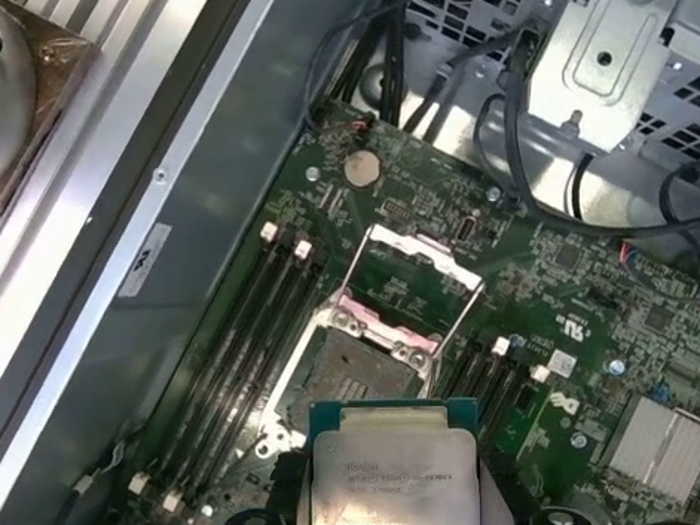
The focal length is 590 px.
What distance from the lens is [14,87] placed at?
33.2 cm

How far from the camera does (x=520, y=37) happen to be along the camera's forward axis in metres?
0.27

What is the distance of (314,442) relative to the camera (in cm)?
15.5

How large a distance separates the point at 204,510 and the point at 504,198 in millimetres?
231

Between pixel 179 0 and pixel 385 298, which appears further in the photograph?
pixel 179 0

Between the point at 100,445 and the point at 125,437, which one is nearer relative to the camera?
the point at 100,445

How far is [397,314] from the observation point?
0.32 metres

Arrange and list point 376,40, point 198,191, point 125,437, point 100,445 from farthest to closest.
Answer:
point 376,40 → point 125,437 → point 100,445 → point 198,191

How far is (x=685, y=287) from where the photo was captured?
1.038 feet

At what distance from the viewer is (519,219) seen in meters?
0.32

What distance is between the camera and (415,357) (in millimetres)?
315

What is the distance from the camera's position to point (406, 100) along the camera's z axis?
346 millimetres

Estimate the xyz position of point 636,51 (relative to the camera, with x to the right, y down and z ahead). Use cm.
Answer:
(12.2, -8.9, 24.3)

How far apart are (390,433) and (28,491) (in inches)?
6.09

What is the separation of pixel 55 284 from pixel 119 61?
0.23 metres

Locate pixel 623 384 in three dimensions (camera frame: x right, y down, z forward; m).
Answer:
(0.148, 0.066, 0.316)

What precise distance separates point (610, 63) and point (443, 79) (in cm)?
11.3

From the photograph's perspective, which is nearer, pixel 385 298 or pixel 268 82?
pixel 268 82

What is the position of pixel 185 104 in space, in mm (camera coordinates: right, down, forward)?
(-51, -48, 181)

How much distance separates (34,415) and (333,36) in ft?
0.71

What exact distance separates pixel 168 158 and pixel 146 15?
8.95 inches

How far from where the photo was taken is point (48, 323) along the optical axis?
17.8 centimetres

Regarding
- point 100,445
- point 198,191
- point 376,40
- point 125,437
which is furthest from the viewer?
point 376,40
